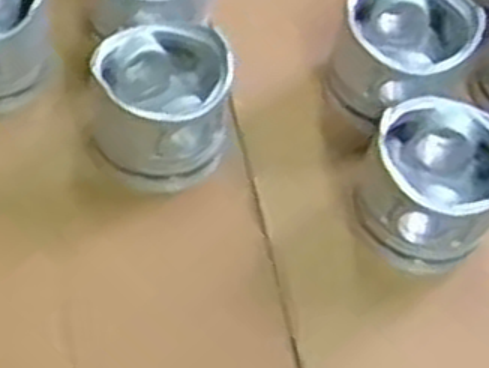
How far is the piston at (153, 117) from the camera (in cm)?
82.0
